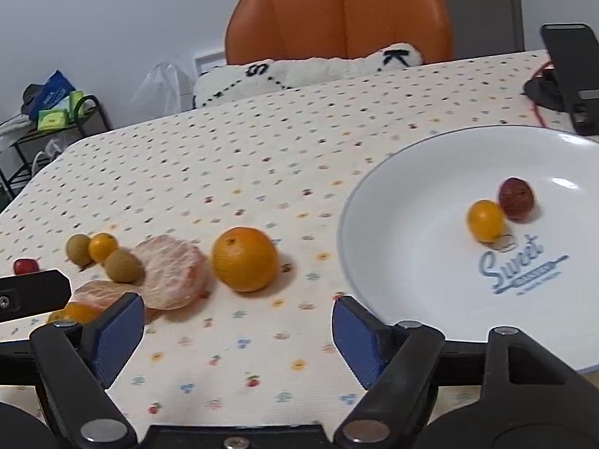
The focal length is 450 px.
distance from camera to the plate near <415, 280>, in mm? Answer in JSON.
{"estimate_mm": 237}

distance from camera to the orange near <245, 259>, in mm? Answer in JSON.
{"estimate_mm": 264}

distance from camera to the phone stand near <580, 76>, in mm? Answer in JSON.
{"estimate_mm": 305}

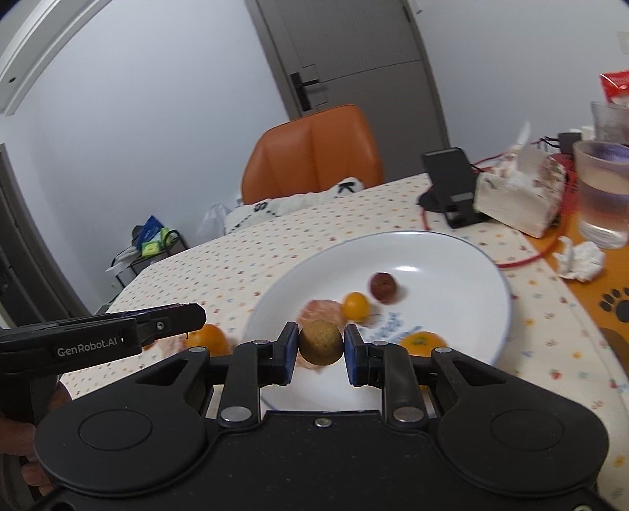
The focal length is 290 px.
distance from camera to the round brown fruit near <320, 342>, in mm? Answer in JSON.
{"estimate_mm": 122}

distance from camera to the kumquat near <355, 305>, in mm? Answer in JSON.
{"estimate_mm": 238}

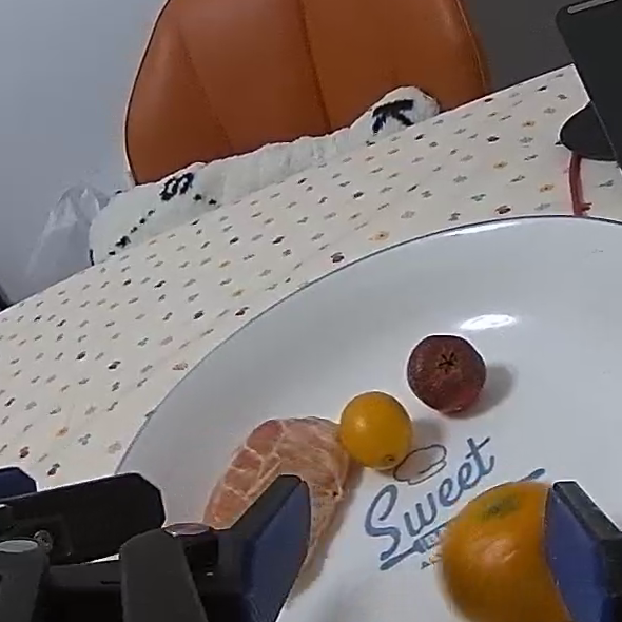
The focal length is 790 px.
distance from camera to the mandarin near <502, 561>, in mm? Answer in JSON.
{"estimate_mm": 168}

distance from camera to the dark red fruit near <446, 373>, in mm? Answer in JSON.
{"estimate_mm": 255}

